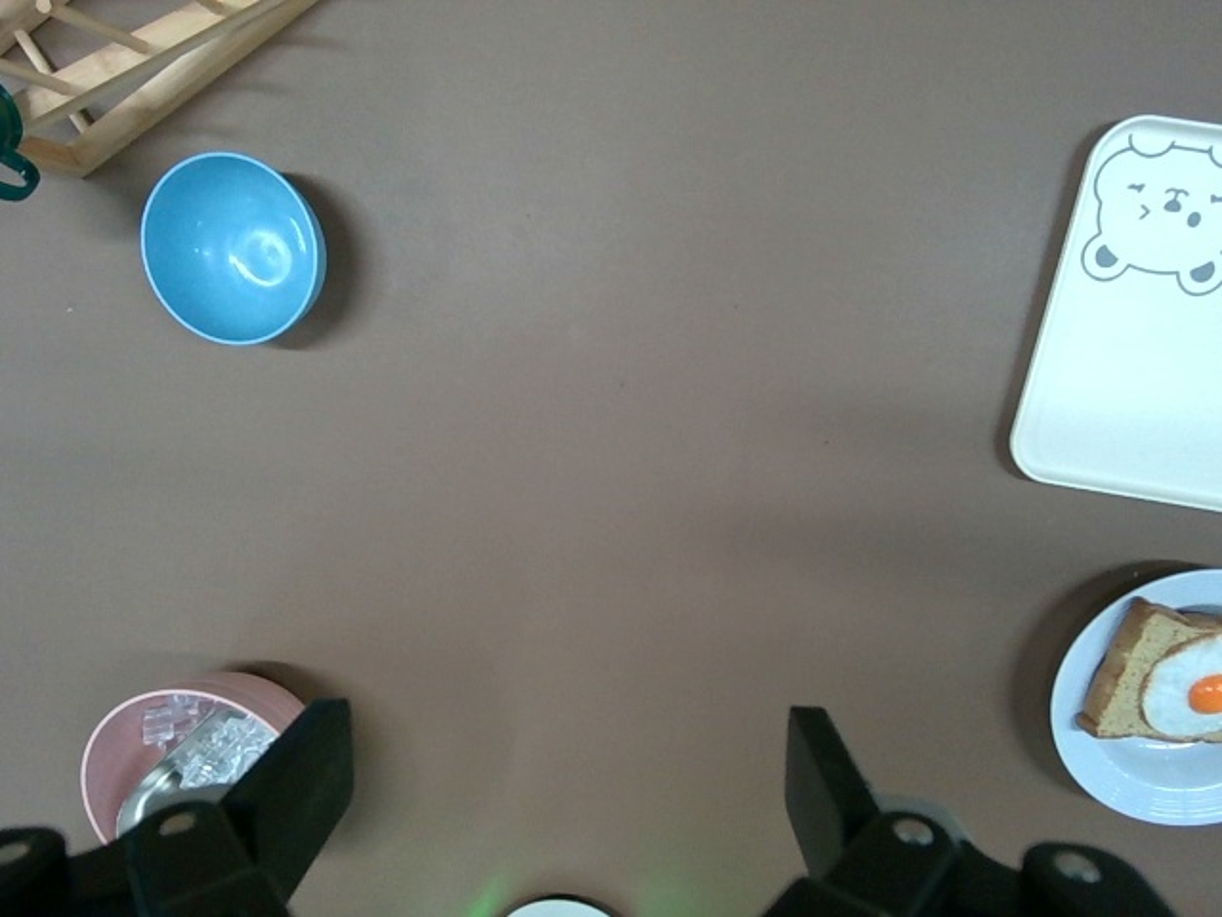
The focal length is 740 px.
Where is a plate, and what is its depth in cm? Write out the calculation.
Position in the image: (1117, 405)
Edges: (1116, 127), (1116, 493)
Apparent size = 493 − 127 = 366 px
Actual size ≈ 26.9 cm
Depth = focal length × actual size / apparent size = 740 × 26.9 / 366 = 54.4 cm
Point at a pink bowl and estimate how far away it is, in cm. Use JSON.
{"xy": [117, 759], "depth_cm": 62.5}
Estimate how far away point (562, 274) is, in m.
0.57
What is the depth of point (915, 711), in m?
0.63
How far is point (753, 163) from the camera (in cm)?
54.5
